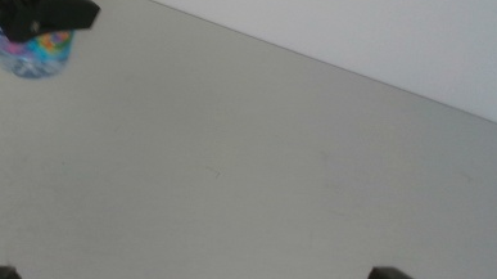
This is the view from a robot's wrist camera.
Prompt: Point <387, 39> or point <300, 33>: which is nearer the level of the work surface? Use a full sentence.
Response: The one that's lower is point <300, 33>.

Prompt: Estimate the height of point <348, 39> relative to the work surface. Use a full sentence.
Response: Measured up from the work surface, point <348, 39> is at 34 millimetres.

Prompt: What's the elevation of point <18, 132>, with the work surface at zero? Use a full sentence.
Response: Measured up from the work surface, point <18, 132> is at 0 millimetres.

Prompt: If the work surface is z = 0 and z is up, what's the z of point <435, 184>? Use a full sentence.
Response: Relative to the work surface, the height of point <435, 184> is 0 millimetres.

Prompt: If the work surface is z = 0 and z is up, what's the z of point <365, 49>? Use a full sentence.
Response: Point <365, 49> is 30 millimetres above the work surface.

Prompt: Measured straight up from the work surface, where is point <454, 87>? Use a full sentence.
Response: Point <454, 87> is 19 millimetres above the work surface.

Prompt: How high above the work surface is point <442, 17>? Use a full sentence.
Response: Point <442, 17> is 92 millimetres above the work surface.

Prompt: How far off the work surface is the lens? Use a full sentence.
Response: The camera is 414 millimetres above the work surface.

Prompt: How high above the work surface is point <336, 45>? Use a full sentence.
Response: Relative to the work surface, the height of point <336, 45> is 22 millimetres.

